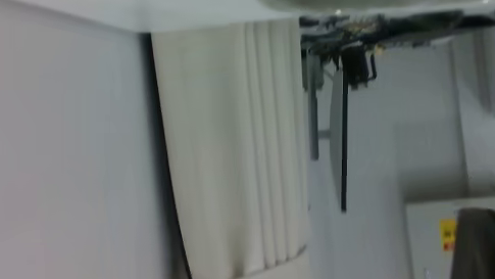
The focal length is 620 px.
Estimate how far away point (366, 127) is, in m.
2.521
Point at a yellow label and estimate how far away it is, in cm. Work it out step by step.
Location: (447, 225)
Opposite edges: (448, 219), (448, 250)
Span in pixels = 250 - 219 = 31 px
Real span ~ 12.2 cm
Depth = focal length * real span / span in pixels = 620 * 12.2 / 31 = 244.0 cm
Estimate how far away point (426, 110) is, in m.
2.478
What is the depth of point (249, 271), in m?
0.736
